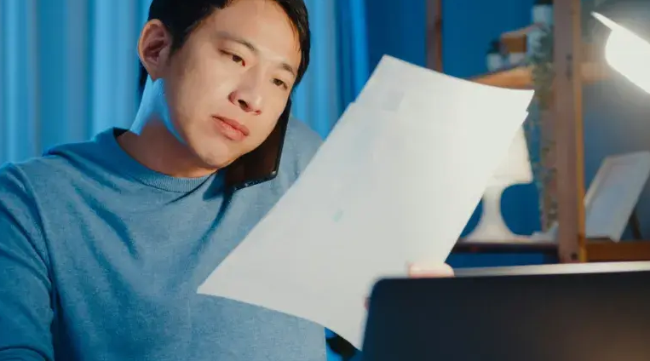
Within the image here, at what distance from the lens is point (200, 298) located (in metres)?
1.00

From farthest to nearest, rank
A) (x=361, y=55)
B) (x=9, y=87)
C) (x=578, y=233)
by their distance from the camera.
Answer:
(x=361, y=55) > (x=9, y=87) > (x=578, y=233)

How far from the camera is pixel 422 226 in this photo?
2.32ft

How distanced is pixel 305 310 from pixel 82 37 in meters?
1.95

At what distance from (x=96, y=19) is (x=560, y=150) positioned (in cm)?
146

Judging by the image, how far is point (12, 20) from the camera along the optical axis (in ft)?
7.56

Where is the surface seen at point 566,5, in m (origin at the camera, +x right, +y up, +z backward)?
(0.51, 0.37, -1.65)

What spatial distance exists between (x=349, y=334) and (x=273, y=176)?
0.41m

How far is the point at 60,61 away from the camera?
2388 mm

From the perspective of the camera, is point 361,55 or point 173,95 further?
point 361,55

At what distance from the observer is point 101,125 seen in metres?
2.40

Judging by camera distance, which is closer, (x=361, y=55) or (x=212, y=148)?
(x=212, y=148)

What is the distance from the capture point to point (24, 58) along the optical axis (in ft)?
7.66

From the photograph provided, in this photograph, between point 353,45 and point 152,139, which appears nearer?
point 152,139

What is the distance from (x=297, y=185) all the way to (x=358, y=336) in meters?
0.14

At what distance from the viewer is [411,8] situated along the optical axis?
2849mm

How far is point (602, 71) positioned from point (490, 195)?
51cm

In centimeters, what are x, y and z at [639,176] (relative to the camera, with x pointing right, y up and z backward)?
(73, 1, -182)

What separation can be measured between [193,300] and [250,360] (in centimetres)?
11

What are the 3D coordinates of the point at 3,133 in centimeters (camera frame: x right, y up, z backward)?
(-93, 14, -231)

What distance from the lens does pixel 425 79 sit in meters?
0.69

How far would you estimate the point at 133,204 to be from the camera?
3.25ft

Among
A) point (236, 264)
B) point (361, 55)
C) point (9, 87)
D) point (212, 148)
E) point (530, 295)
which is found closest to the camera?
point (530, 295)
